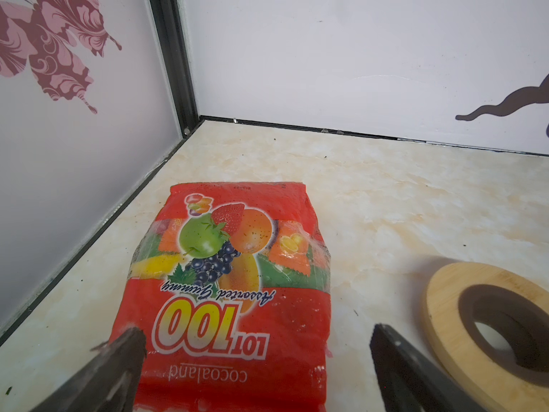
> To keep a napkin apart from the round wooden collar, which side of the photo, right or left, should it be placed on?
left
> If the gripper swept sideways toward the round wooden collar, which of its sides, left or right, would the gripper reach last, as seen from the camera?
right
